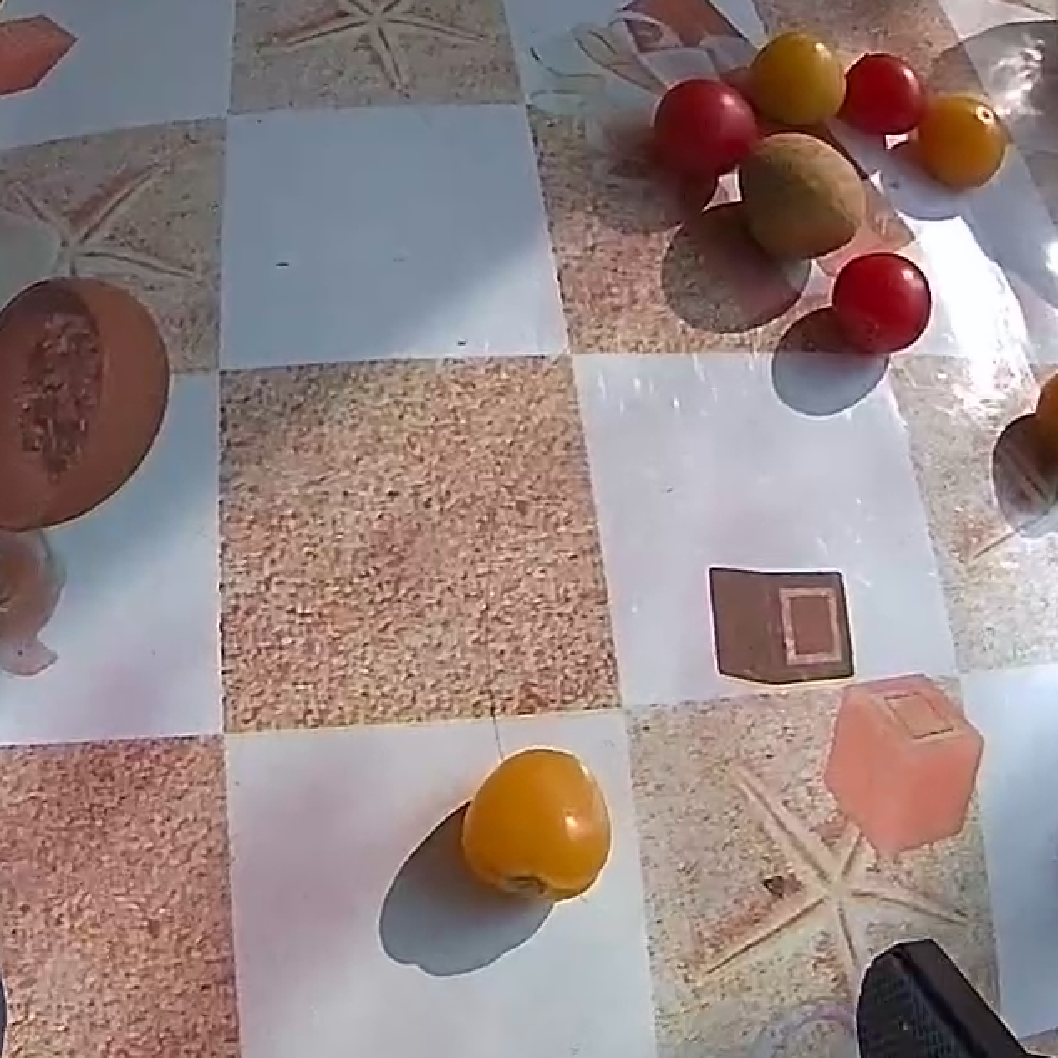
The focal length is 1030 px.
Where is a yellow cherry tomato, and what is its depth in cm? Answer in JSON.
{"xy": [532, 821], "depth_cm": 14.3}
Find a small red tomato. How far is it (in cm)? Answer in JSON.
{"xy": [709, 119], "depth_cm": 18.1}
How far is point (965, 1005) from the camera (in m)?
0.09
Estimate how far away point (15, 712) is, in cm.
16.1
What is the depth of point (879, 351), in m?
0.18
